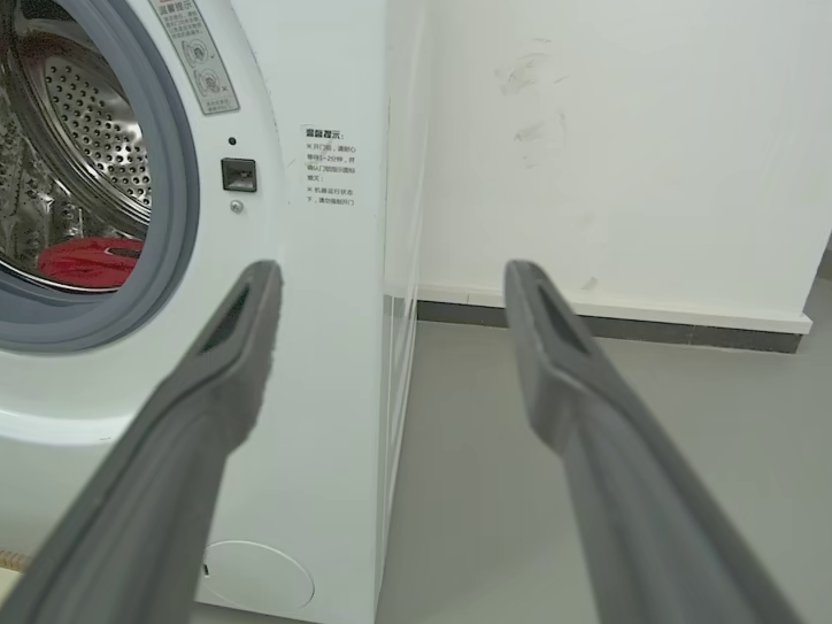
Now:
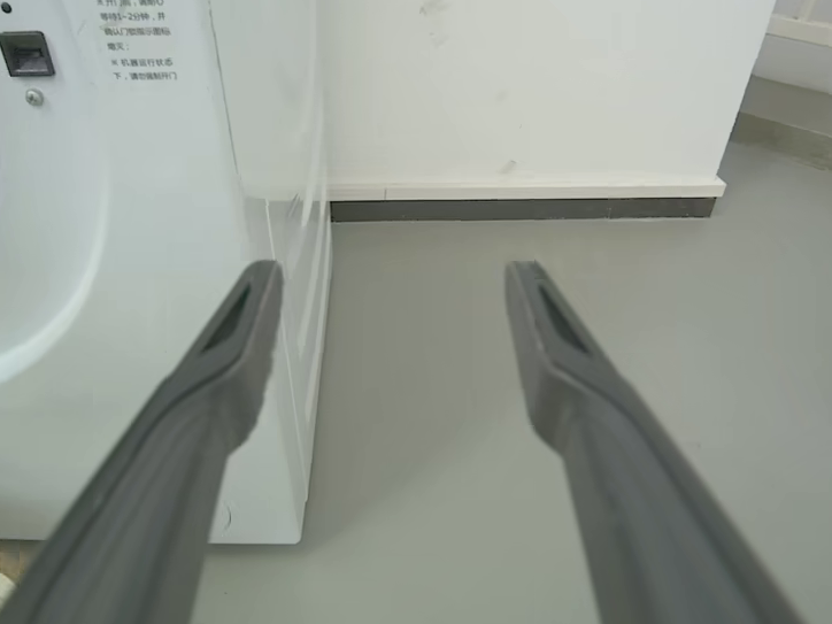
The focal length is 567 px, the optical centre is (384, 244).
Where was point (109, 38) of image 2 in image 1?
[310, 172]
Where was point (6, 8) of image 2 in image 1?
[232, 141]
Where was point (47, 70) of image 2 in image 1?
[251, 187]
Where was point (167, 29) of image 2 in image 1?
[353, 169]
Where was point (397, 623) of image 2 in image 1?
out of view
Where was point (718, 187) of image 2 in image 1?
[805, 324]
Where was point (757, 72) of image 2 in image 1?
out of view
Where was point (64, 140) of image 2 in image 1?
[250, 240]
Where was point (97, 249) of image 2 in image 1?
hidden
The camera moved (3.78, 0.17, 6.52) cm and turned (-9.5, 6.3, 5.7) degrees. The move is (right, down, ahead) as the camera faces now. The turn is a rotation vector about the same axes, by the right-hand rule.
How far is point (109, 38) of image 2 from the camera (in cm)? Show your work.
In image 1: (310, 172)
Lens distortion: small
Corrected for the turn = (310, 172) rotated by (9.5, -6.3, -5.7) degrees = (229, 82)
Disparity in x = 229 - 109 = 120 px
Pixels from centre = 229 - 384 = -155 px
Depth = (focal length × move right - pixels from centre × move ahead) / disparity = (567 × 3.78 - (-155) × 6.52) / 120 = (2143.26 - (-1010.6)) / 120 = 3153.86 / 120 = 26.3 cm
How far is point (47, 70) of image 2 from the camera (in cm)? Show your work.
In image 1: (251, 187)
Lens distortion: small
Corrected for the turn = (251, 187) rotated by (9.5, -6.3, -5.7) degrees = (168, 104)
Disparity in x = 168 - 47 = 121 px
Pixels from centre = 168 - 384 = -216 px
Depth = (focal length × move right - pixels from centre × move ahead) / disparity = (567 × 3.78 - (-216) × 6.52) / 121 = (2143.26 - (-1408.32)) / 121 = 3551.58 / 121 = 29.4 cm
